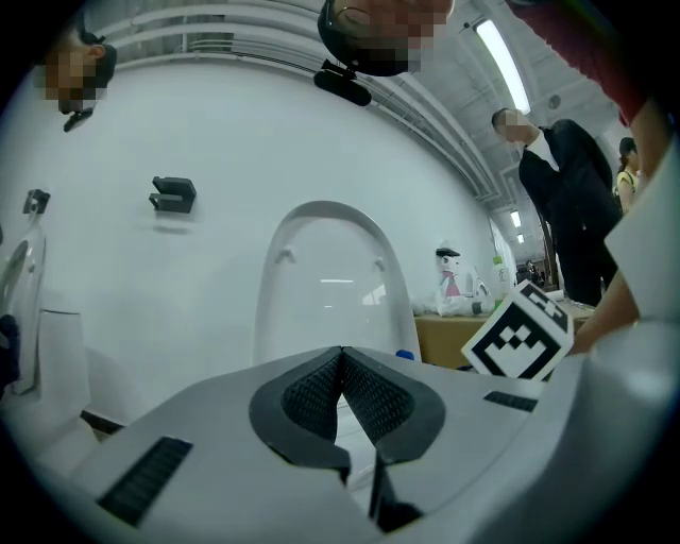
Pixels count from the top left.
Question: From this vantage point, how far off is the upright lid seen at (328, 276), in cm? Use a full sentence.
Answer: Relative to the camera, the upright lid seen at (328, 276) sits at a depth of 41.9 cm.

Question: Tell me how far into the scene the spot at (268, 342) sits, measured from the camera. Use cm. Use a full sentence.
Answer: The camera is separated from the spot at (268, 342) by 31.0 cm.

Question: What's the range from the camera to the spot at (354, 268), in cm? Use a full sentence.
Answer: The distance from the camera to the spot at (354, 268) is 45.8 cm.

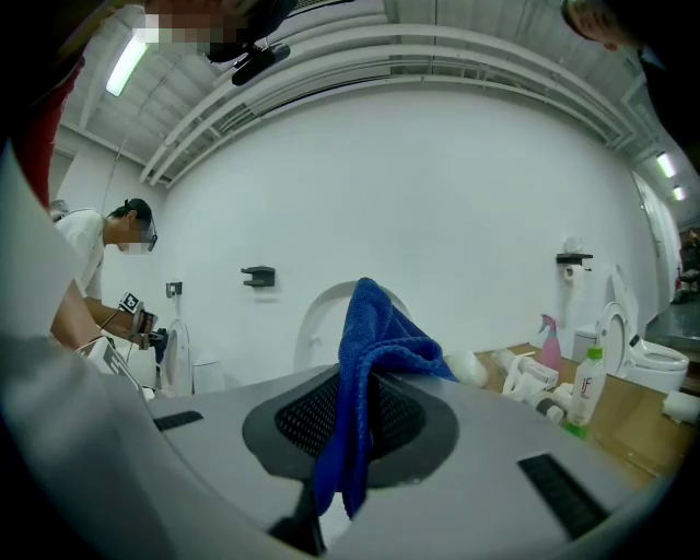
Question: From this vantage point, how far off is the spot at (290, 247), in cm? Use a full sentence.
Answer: Relative to the camera, the spot at (290, 247) sits at a depth of 89.8 cm.

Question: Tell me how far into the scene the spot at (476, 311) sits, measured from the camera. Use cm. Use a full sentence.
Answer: The camera is separated from the spot at (476, 311) by 66.9 cm.

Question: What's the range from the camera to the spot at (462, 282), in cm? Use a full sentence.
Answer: The distance from the camera to the spot at (462, 282) is 70.0 cm.

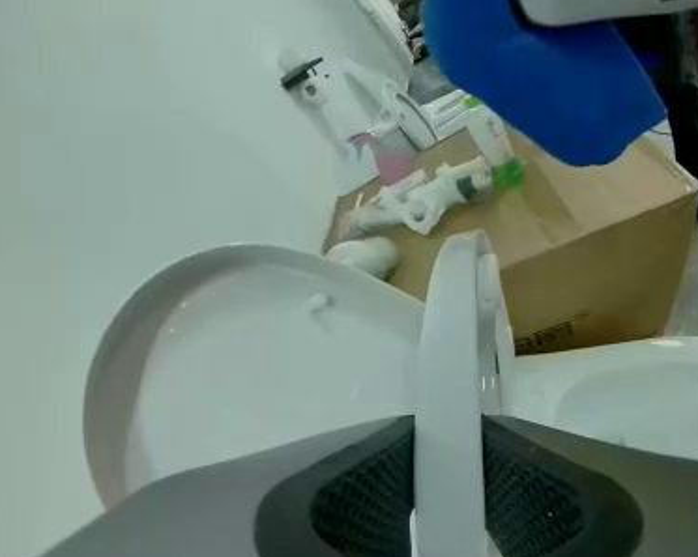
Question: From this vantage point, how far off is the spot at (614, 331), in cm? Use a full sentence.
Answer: Relative to the camera, the spot at (614, 331) sits at a depth of 40.9 cm.

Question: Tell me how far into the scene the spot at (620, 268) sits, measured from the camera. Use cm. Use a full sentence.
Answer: The camera is separated from the spot at (620, 268) by 31.4 cm.

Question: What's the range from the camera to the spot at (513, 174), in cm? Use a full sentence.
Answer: The distance from the camera to the spot at (513, 174) is 47.2 cm.

